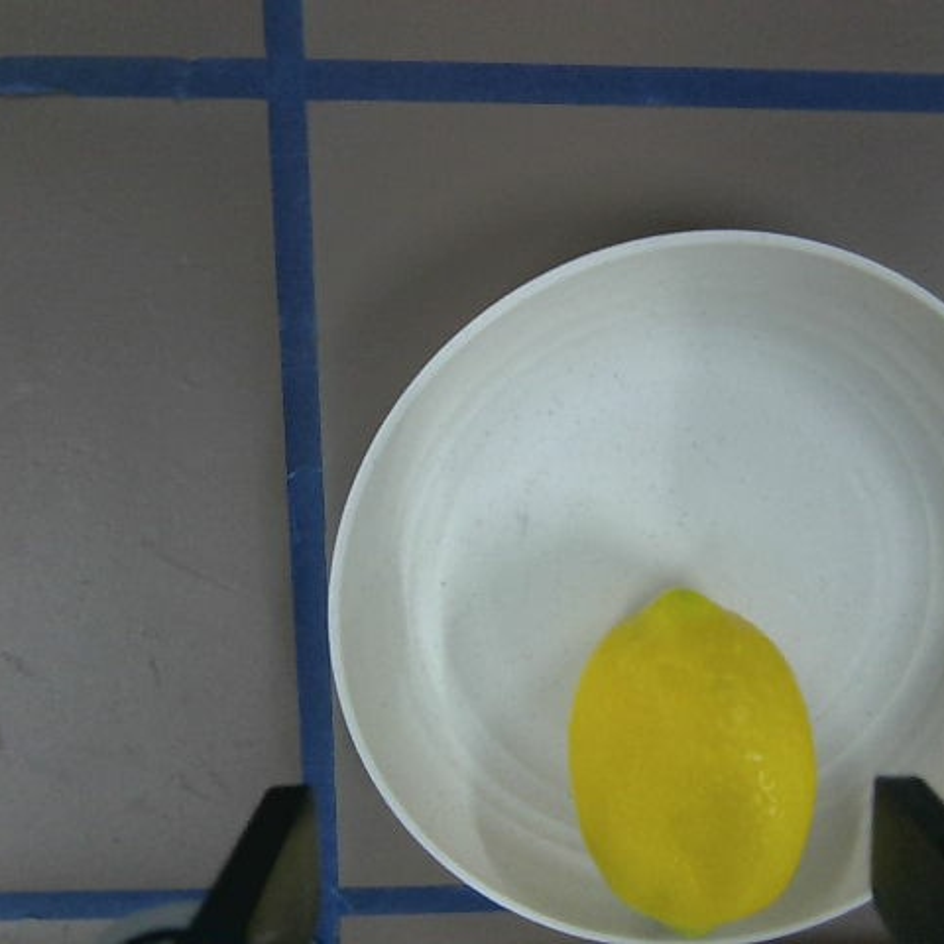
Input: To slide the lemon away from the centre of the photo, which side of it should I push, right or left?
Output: left
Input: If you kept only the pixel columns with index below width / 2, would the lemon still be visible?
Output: no
